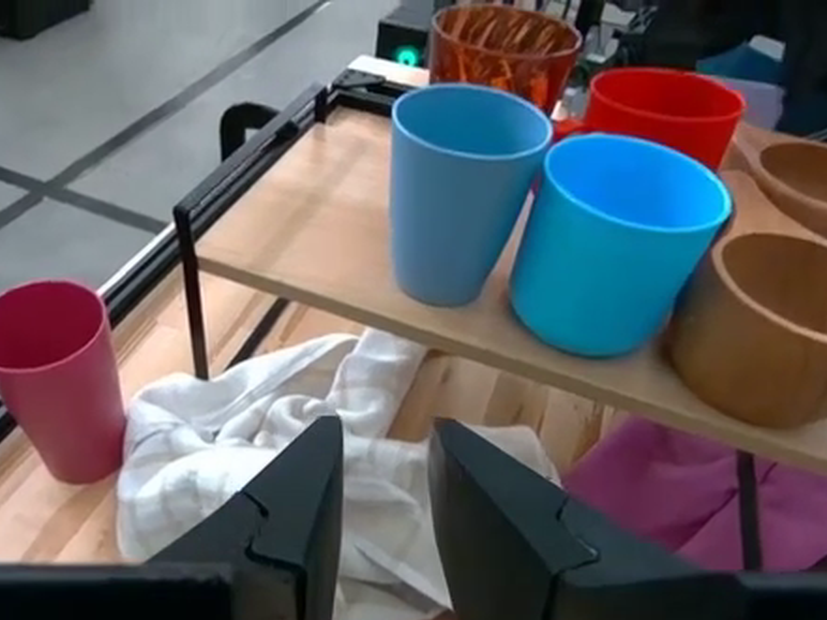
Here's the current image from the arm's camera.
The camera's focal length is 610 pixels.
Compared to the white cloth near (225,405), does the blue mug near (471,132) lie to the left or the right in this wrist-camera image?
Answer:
Right.
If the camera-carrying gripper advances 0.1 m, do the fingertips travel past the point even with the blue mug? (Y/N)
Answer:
N.
